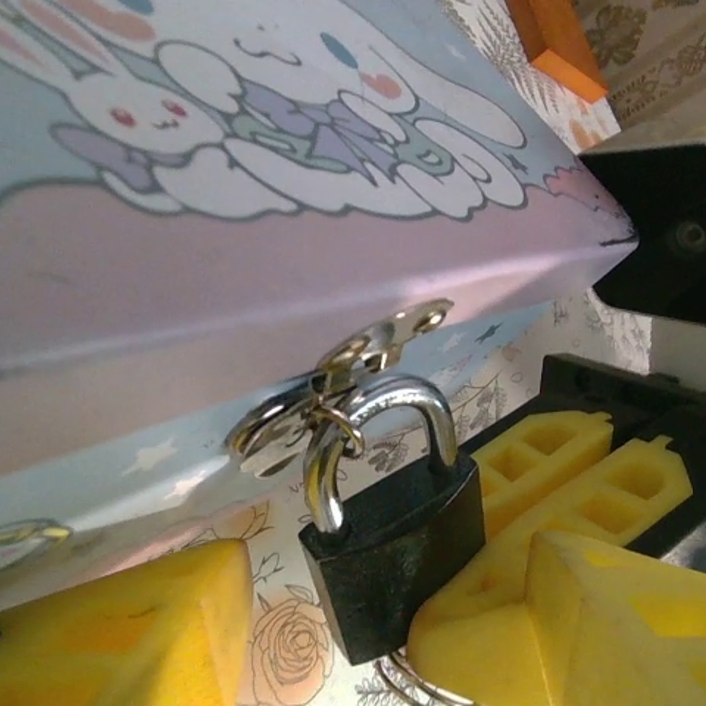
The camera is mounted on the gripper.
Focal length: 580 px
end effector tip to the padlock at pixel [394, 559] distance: 4 mm
